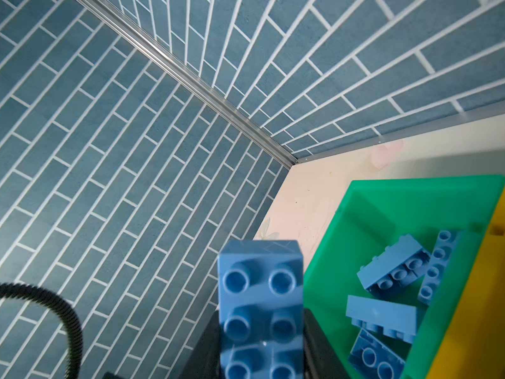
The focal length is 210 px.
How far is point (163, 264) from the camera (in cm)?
57.6
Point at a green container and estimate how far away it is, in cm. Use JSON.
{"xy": [385, 209], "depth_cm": 22.3}
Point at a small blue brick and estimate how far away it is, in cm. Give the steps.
Position in the image: (448, 238)
Edges: (420, 301), (452, 231)
Size in the image = √((452 − 420)² + (301 − 231)²) = 77 px
Physical size ≈ 6.3 cm
Distance = focal length × physical size / size in the image = 210 × 6.3 / 77 = 17.2 cm
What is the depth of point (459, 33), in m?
0.217
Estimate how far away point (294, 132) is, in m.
0.555
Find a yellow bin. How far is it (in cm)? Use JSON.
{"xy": [499, 342], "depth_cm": 10.7}
